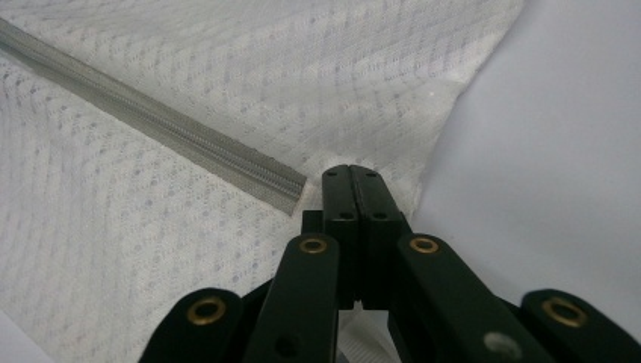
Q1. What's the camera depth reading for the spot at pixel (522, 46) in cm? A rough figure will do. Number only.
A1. 14

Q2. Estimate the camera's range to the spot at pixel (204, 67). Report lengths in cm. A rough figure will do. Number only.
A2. 14

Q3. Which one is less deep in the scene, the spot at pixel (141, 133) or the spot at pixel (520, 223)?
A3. spot at pixel (520, 223)

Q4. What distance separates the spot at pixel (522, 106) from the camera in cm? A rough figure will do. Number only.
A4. 13

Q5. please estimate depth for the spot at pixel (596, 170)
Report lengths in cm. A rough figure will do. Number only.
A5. 12

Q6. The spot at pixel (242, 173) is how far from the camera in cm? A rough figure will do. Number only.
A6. 12

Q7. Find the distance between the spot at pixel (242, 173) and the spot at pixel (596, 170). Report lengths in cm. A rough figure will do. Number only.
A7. 13

